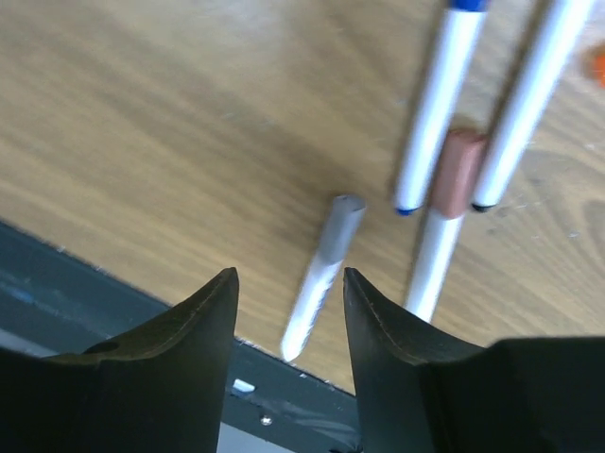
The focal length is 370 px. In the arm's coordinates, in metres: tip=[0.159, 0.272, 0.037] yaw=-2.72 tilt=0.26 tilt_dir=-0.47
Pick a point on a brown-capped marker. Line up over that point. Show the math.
Brown-capped marker: pixel (446, 212)
Where the gripper would land: (301, 235)
Error right in the picture ≈ 0.057 m
Error up in the picture ≈ 0.027 m
Picture right, in the arm's axes = (cos(yaw), sin(yaw)) = (cos(-2.72), sin(-2.72)) = (-0.912, -0.409)
Picture up, in the arm's axes = (-sin(yaw), cos(yaw)) = (0.409, -0.912)
Move = error right × picture right + error up × picture up = 0.057 × (-0.912, -0.409) + 0.027 × (0.409, -0.912) = (-0.041, -0.048) m
Goal = tip + move = (0.159, 0.272) + (-0.041, -0.048) = (0.118, 0.224) m
Distance to move = √((-0.041)² + (-0.048)²) = 0.063 m
Lined up to begin with (within 0.02 m)? 0.063 ≥ 0.02, so no
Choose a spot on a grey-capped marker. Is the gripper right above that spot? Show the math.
Grey-capped marker: pixel (321, 269)
Where the gripper would land: (301, 235)
Error right in the picture ≈ 0.011 m
Error up in the picture ≈ -0.012 m
Picture right, in the arm's axes = (cos(yaw), sin(yaw)) = (cos(-2.72), sin(-2.72)) = (-0.912, -0.409)
Picture up, in the arm's axes = (-sin(yaw), cos(yaw)) = (0.409, -0.912)
Move = error right × picture right + error up × picture up = 0.011 × (-0.912, -0.409) + (-0.012) × (0.409, -0.912) = (-0.015, 0.006) m
Goal = tip + move = (0.159, 0.272) + (-0.015, 0.006) = (0.144, 0.278) m
Distance to move = √((-0.015)² + 0.006²) = 0.016 m
Lined up (within 0.02 m)? 0.016 < 0.02, so yes
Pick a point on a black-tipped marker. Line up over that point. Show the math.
Black-tipped marker: pixel (531, 99)
Where the gripper would land: (301, 235)
Error right in the picture ≈ 0.072 m
Error up in the picture ≈ 0.070 m
Picture right, in the arm's axes = (cos(yaw), sin(yaw)) = (cos(-2.72), sin(-2.72)) = (-0.912, -0.409)
Picture up, in the arm's axes = (-sin(yaw), cos(yaw)) = (0.409, -0.912)
Move = error right × picture right + error up × picture up = 0.072 × (-0.912, -0.409) + 0.070 × (0.409, -0.912) = (-0.037, -0.093) m
Goal = tip + move = (0.159, 0.272) + (-0.037, -0.093) = (0.122, 0.179) m
Distance to move = √((-0.037)² + (-0.093)²) = 0.100 m
Lined up to begin with (within 0.02 m)? 0.100 ≥ 0.02, so no
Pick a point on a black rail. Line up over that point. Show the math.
Black rail: pixel (113, 311)
Where the gripper would land: (301, 235)
Error right in the picture ≈ -0.125 m
Error up in the picture ≈ -0.081 m
Picture right, in the arm's axes = (cos(yaw), sin(yaw)) = (cos(-2.72), sin(-2.72)) = (-0.912, -0.409)
Picture up, in the arm's axes = (-sin(yaw), cos(yaw)) = (0.409, -0.912)
Move = error right × picture right + error up × picture up = -0.125 × (-0.912, -0.409) + (-0.081) × (0.409, -0.912) = (0.081, 0.125) m
Goal = tip + move = (0.159, 0.272) + (0.081, 0.125) = (0.240, 0.397) m
Distance to move = √(0.081² + 0.125²) = 0.149 m
Lined up to begin with (within 0.02 m)? 0.149 ≥ 0.02, so no
